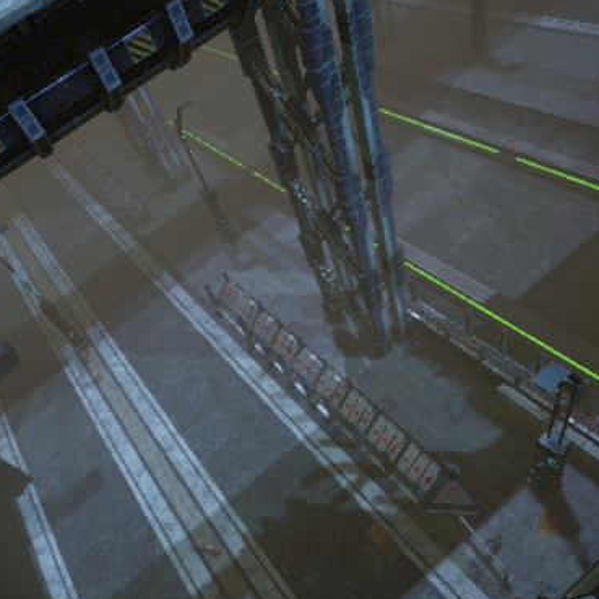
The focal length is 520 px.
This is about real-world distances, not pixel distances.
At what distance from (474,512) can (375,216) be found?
7.74m

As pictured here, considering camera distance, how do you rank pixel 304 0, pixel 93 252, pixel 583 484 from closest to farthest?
pixel 304 0
pixel 583 484
pixel 93 252

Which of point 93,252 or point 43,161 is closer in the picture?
point 93,252

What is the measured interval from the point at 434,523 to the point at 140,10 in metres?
12.3

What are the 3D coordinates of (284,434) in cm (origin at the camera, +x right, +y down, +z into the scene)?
(-47, 419, 1552)

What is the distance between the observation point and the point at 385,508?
521 inches

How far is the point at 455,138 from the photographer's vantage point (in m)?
24.6

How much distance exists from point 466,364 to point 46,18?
42.2 feet

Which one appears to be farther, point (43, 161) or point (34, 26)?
point (43, 161)

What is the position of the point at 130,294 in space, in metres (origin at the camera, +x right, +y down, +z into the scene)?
(-7.27, -0.10, 22.06)

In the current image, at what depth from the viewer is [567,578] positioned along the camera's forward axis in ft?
36.8

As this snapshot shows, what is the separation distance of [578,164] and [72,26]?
18777 millimetres

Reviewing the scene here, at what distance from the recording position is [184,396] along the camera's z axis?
1753cm

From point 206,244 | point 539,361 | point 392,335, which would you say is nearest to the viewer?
point 539,361

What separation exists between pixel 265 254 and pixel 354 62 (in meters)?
11.4

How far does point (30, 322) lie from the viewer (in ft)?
74.5

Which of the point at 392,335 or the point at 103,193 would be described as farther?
the point at 103,193

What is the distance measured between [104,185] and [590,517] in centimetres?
2593

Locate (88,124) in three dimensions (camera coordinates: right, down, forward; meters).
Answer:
(-13.78, -11.08, 34.83)

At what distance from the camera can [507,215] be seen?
20.9 m

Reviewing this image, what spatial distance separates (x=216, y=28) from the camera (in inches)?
353

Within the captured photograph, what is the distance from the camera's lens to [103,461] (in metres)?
16.5

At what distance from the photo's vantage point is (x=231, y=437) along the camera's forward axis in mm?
15917
